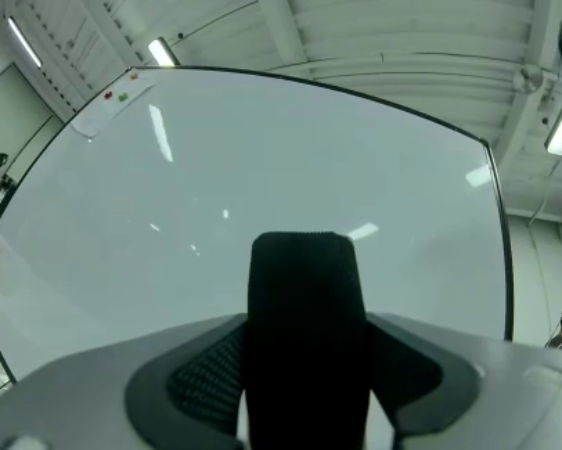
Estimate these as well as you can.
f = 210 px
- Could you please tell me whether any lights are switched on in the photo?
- Yes, there are bright lights switched on near the ceiling.
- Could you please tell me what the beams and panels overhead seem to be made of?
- They seem to be made of metal that has been painted white.
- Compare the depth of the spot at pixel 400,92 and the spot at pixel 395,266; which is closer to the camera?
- the spot at pixel 395,266
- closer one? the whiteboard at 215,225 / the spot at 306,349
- the spot at 306,349
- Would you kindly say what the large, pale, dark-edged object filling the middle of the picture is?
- It is a whiteboard with a thin dark frame.
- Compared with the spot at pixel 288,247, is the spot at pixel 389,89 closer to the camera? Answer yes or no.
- no
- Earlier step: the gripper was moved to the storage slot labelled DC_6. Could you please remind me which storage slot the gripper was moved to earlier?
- Slot DC_6.
